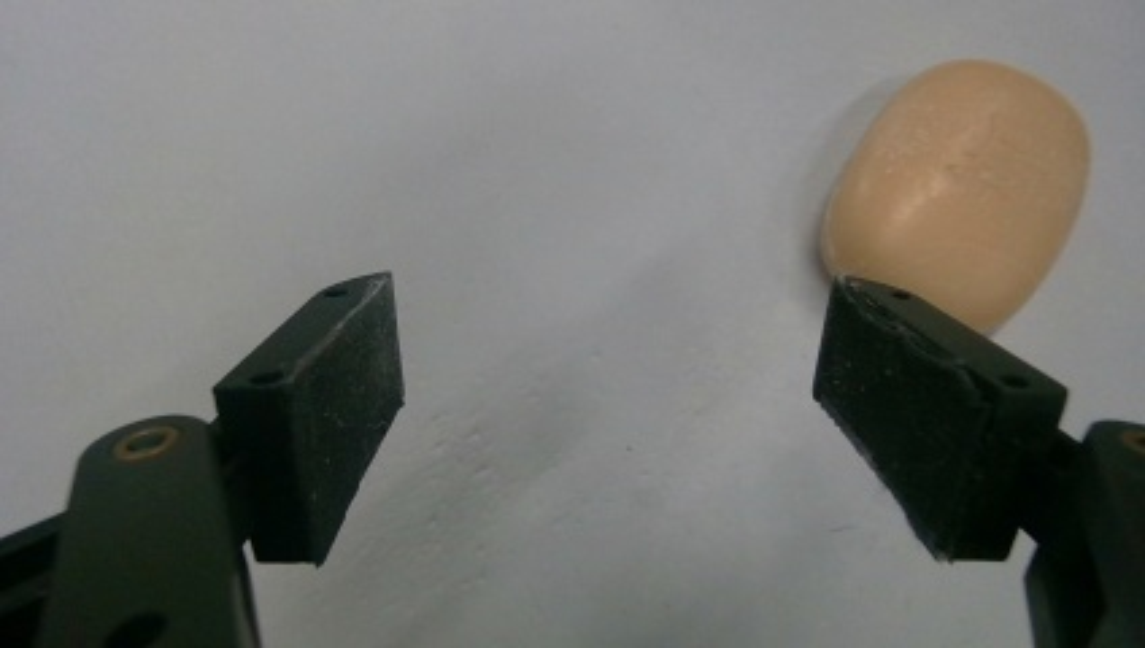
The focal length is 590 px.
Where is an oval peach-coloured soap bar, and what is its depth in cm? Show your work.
Location: (957, 203)
Opposite edges: (860, 147), (1069, 227)
Size in the image = √((1069 - 860)² + (227 - 147)²) = 224 px
Actual size ≈ 5.6 cm
Depth = focal length × actual size / size in the image = 590 × 5.6 / 224 = 14.8 cm
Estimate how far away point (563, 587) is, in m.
0.137
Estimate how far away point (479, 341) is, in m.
0.158
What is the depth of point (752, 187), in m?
0.180
